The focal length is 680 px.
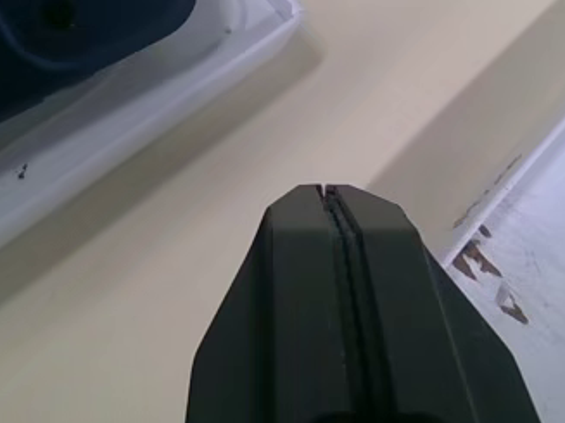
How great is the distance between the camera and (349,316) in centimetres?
6.9

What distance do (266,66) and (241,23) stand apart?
0.045ft

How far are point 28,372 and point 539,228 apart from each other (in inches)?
5.44

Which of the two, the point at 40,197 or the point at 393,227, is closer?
the point at 393,227

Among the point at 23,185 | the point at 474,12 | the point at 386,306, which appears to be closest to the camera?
the point at 386,306

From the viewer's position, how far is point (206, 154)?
17.0 cm

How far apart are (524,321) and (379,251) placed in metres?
0.125

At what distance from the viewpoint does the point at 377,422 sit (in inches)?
2.46

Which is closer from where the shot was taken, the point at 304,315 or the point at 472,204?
the point at 304,315

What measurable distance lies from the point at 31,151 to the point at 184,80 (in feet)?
0.135

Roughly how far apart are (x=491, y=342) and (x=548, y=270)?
13.3 centimetres

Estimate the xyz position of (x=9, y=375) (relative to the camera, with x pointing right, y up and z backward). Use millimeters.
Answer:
(-57, -34, -143)

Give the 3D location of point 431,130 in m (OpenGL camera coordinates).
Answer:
(0.042, 0.023, -0.192)

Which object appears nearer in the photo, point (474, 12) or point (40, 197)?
point (40, 197)

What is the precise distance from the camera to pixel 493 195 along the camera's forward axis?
182mm

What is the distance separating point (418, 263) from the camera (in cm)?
7.3

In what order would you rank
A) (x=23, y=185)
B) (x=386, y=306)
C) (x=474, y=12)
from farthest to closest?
1. (x=474, y=12)
2. (x=23, y=185)
3. (x=386, y=306)

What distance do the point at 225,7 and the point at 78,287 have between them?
0.083m

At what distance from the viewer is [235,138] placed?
0.571 ft

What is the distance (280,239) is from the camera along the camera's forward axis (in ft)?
0.247

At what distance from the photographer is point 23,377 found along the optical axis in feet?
0.472

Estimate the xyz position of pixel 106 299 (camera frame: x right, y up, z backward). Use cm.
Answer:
(-4.0, -2.0, -15.4)

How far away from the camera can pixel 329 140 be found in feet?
0.597
